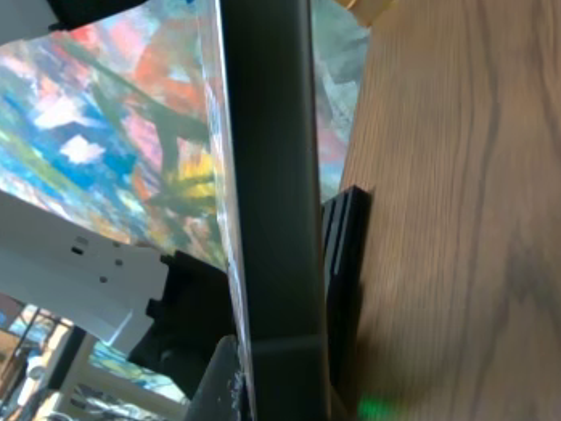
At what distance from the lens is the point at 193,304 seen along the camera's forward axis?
0.385 metres

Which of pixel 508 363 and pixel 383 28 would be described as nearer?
pixel 508 363

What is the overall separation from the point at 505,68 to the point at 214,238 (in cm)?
116.1

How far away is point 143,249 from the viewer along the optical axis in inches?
15.19

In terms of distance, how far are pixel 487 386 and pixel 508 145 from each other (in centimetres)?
18.1

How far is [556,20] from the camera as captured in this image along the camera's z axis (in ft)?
1.379

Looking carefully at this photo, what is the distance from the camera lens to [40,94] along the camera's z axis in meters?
1.162

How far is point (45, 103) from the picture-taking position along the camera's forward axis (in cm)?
118.8

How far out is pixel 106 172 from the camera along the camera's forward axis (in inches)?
54.47

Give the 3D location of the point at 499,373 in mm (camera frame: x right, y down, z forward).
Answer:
(128, 95, 318)

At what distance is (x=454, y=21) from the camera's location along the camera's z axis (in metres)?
0.565

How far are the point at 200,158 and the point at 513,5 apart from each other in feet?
2.770

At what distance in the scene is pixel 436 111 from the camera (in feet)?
1.676

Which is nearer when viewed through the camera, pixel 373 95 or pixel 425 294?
pixel 425 294

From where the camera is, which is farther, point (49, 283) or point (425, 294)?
point (425, 294)

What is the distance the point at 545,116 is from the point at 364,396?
24.7 cm

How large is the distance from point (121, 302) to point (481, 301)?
24.1 cm

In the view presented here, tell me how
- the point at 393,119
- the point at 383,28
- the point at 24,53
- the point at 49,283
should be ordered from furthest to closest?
the point at 24,53 → the point at 383,28 → the point at 393,119 → the point at 49,283

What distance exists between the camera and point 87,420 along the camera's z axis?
1.373 meters

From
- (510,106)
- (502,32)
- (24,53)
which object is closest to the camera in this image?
(510,106)

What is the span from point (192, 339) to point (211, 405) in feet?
1.037

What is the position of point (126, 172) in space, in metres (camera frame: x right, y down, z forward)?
(-0.410, -0.101, 1.357)

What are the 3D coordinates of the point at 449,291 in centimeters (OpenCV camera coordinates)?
(12.0, 5.7, 38.3)
